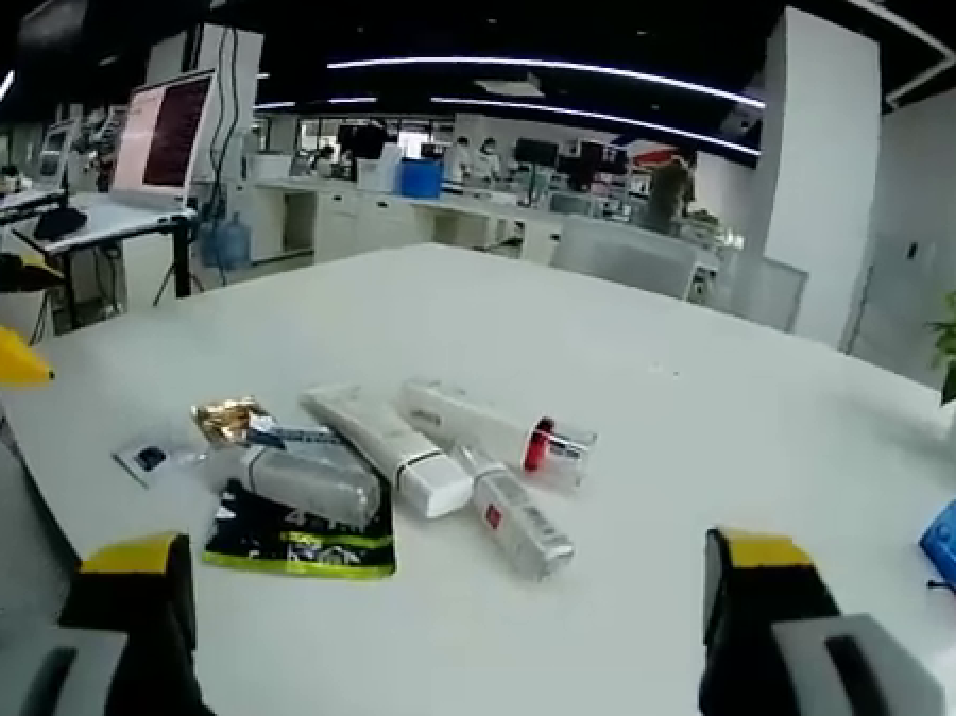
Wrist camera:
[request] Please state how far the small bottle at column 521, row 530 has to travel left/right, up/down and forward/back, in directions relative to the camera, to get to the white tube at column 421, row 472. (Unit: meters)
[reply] 0.061 to the left, 0.026 up, 0.037 forward
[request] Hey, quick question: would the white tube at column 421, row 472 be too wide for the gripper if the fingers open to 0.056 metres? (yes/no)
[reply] No.
